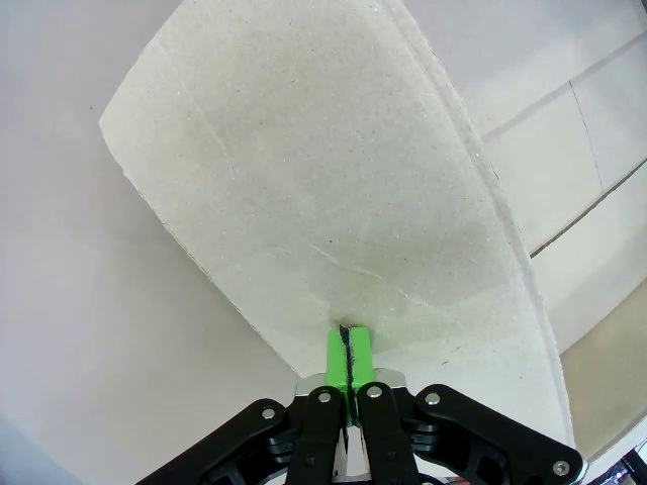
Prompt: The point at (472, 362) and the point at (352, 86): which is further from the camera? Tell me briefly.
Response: The point at (472, 362) is the more distant one.

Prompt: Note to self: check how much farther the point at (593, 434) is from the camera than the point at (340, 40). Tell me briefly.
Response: Depth difference is 10.7 cm.

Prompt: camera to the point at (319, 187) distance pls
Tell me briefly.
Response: It's roughly 11.7 cm from the lens.

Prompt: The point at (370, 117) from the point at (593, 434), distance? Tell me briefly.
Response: 28.2 cm or so.

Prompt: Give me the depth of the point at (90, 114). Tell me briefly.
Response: About 17.0 cm from the camera.

